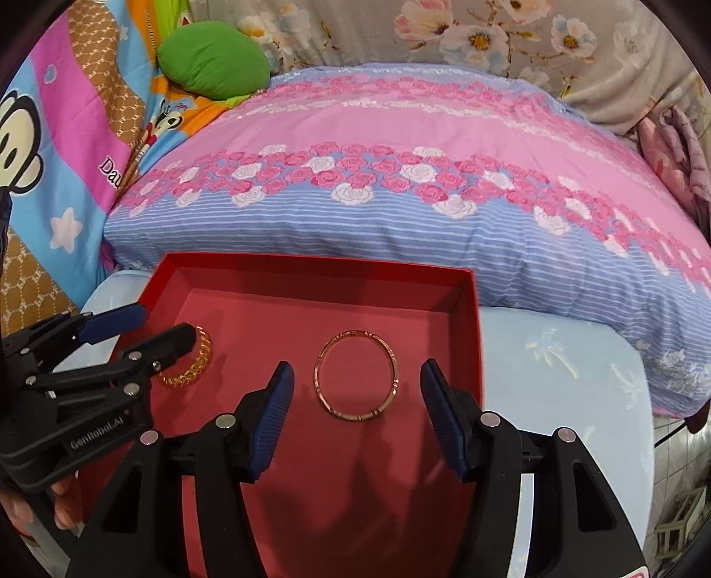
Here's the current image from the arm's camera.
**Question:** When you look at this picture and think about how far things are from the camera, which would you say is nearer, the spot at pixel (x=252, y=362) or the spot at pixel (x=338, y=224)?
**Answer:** The spot at pixel (x=252, y=362)

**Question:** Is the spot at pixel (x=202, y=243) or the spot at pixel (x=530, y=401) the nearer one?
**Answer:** The spot at pixel (x=530, y=401)

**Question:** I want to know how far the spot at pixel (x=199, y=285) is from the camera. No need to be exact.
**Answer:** 22 cm

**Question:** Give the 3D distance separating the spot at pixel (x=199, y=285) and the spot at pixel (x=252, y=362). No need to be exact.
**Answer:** 10 cm

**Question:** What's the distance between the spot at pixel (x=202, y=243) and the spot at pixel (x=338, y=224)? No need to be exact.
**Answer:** 15 cm

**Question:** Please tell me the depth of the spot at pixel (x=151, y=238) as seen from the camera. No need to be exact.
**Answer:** 26 cm

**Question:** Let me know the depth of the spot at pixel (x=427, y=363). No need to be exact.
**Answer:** 11 cm

